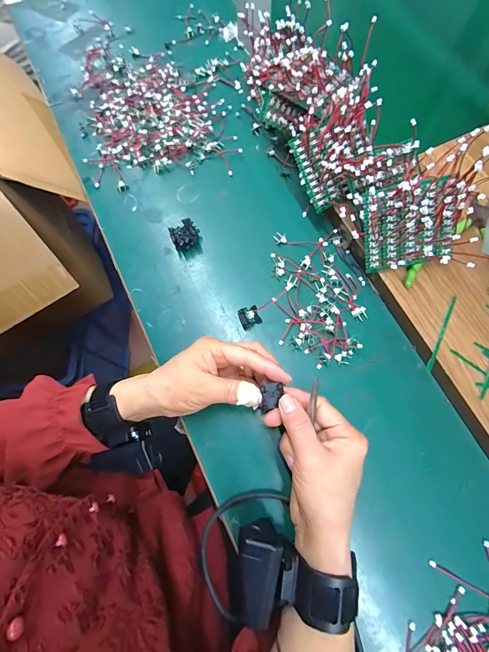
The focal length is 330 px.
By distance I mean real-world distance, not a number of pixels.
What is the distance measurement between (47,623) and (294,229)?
39.6 centimetres

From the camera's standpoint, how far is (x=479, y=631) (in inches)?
10.99

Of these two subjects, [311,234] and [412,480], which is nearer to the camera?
[412,480]

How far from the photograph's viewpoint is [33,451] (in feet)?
1.00

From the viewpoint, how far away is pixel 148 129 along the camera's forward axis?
44.6cm

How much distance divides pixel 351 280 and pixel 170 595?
0.40 m

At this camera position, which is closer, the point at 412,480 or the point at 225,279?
the point at 412,480

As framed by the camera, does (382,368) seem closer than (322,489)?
No

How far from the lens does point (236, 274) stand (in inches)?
15.25

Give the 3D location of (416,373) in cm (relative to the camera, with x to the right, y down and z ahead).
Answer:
(18.3, 4.9, 34.5)

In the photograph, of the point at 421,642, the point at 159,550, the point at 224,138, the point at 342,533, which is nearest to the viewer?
the point at 342,533

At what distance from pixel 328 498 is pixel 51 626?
190 millimetres

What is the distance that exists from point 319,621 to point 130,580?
0.502 feet

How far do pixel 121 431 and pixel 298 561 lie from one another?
0.19 m

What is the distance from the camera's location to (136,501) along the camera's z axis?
0.43 m

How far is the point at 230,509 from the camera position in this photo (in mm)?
320

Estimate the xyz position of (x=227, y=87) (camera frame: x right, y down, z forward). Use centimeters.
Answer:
(-2.4, -34.8, 46.7)

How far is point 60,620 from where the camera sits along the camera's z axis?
20.9 cm

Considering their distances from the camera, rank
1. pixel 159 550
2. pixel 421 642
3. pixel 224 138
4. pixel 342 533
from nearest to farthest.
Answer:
1. pixel 342 533
2. pixel 421 642
3. pixel 159 550
4. pixel 224 138

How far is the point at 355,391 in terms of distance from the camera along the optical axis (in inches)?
13.62

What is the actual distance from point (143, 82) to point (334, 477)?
21.91 inches

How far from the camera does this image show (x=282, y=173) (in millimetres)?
422

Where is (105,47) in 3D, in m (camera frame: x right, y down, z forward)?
(-0.218, -0.437, 0.504)
